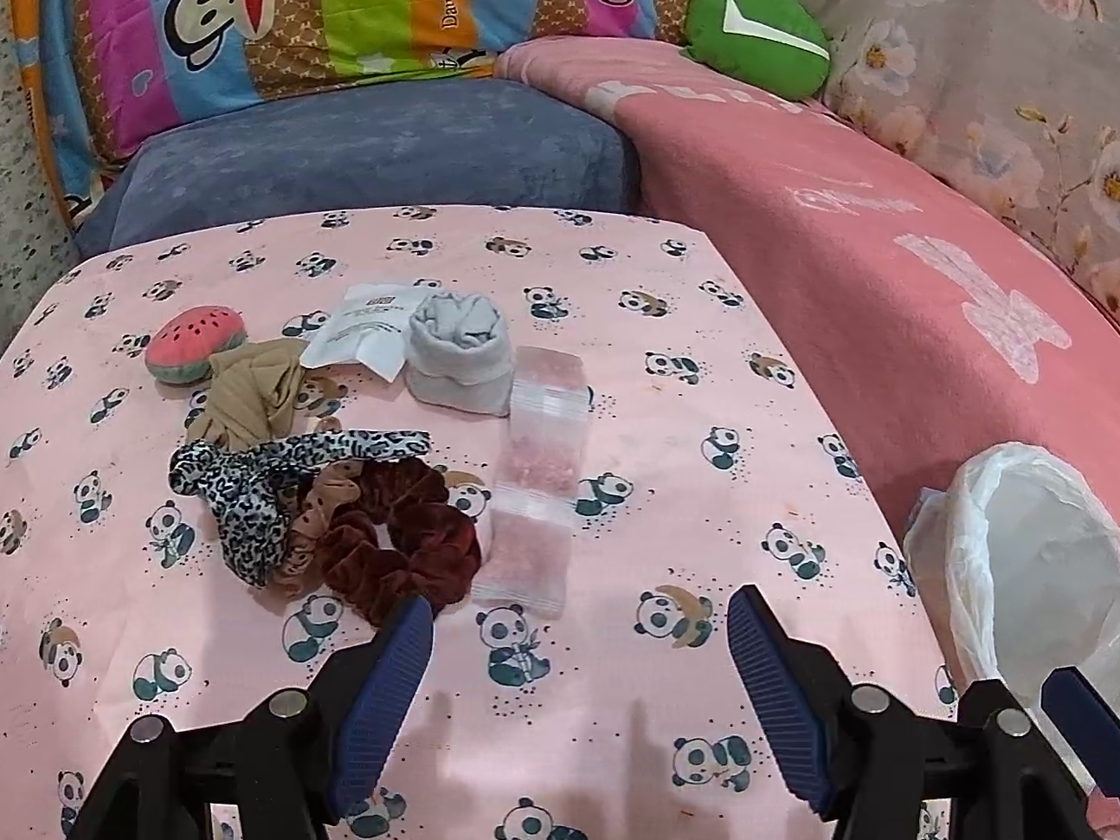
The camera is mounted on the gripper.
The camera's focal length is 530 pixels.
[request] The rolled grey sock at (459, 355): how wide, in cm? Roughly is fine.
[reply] 5
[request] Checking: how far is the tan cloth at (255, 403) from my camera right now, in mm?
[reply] 220
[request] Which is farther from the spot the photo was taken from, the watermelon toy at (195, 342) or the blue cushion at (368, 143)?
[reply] blue cushion
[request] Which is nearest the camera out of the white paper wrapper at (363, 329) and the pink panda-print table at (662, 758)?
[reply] pink panda-print table
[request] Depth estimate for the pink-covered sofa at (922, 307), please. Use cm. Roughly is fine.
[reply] 40
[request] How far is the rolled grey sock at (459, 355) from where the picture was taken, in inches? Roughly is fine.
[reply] 10
